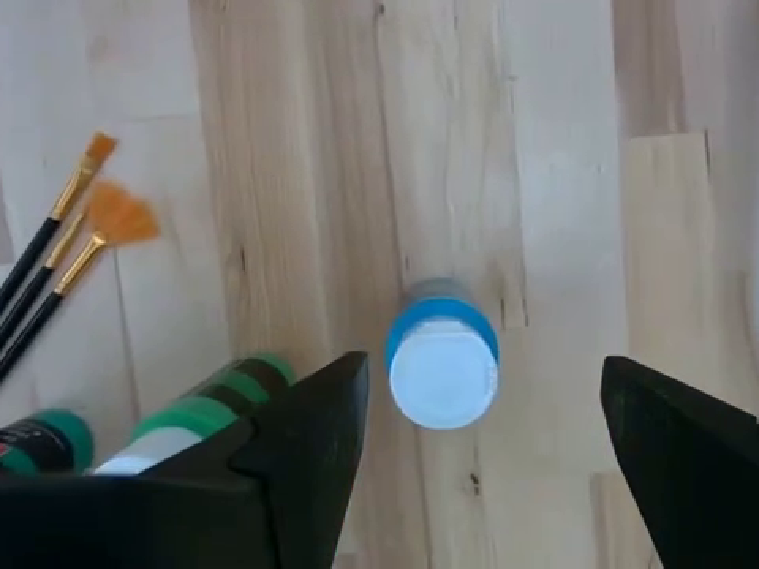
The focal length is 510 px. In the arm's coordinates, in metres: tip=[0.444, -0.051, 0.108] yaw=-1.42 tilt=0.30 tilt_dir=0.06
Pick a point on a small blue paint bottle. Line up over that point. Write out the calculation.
Small blue paint bottle: at (441, 339)
Where the gripper would land: (478, 356)
Gap right in the image ~ -0.009 m
Gap up in the image ~ 0.004 m
Image right, in the arm's axes = (cos(yaw), sin(yaw)) = (cos(-1.42), sin(-1.42)) = (0.150, -0.989)
Image up, in the arm's axes = (-sin(yaw), cos(yaw)) = (0.989, 0.150)
Move = gap right * image right + gap up * image up = -0.009 * (0.150, -0.989) + 0.004 * (0.989, 0.150) = (0.003, 0.010) m
Target = tip + move = (0.444, -0.051) + (0.003, 0.010) = (0.447, -0.041) m
Distance to move = sqrt(0.003**2 + 0.010**2) = 0.010 m
Already lined up (within 0.02 m)? 0.010 < 0.02, so yes
